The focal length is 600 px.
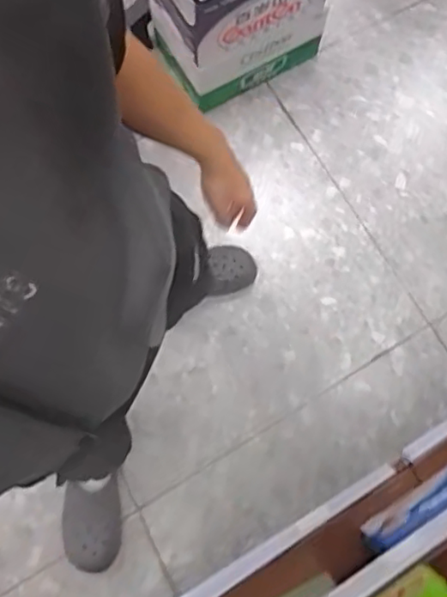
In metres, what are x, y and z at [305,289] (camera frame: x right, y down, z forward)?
(0.212, -0.032, 1.550)

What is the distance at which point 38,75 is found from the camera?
24.4 cm

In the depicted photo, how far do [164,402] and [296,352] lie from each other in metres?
0.337

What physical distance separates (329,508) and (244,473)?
22.7 cm

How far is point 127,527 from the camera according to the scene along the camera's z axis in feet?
4.822

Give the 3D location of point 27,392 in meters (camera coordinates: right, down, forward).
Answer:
(-0.101, 0.046, 0.330)

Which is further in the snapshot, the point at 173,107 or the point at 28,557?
the point at 28,557

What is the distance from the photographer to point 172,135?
60.4 cm

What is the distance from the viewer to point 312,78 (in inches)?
65.24

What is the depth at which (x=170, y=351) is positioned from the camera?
1.524 meters

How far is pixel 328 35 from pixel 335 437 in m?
1.110

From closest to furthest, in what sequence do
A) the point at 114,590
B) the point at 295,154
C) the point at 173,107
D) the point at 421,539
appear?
the point at 173,107 → the point at 421,539 → the point at 114,590 → the point at 295,154

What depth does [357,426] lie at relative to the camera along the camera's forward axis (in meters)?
1.470

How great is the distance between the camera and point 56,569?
1466mm

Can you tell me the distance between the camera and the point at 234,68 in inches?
57.30

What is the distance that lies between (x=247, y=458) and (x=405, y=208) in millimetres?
743

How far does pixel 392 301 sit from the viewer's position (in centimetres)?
154.6

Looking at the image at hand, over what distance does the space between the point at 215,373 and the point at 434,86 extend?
40.75 inches

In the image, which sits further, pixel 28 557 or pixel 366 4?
pixel 366 4

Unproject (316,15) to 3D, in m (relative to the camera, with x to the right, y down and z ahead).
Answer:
(0.241, -0.725, 1.428)

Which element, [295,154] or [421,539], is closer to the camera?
[421,539]

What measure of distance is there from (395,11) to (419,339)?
3.203 feet

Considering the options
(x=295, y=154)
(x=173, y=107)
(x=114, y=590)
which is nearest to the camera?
(x=173, y=107)
